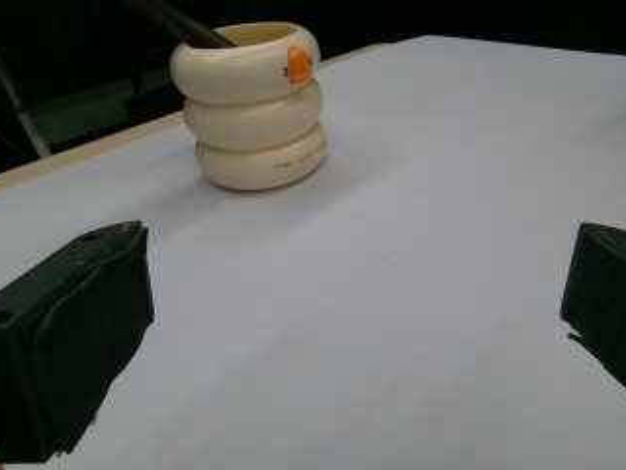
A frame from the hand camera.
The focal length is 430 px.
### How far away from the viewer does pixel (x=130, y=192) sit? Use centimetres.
Roughly 33.5 cm.

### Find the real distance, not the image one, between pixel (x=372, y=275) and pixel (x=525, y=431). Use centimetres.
Around 10.4 cm, point to point.

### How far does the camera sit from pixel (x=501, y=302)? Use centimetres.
20.5 cm, roughly.

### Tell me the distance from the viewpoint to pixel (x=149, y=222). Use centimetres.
It's 29.7 cm away.

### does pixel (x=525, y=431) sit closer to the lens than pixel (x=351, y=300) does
Yes.

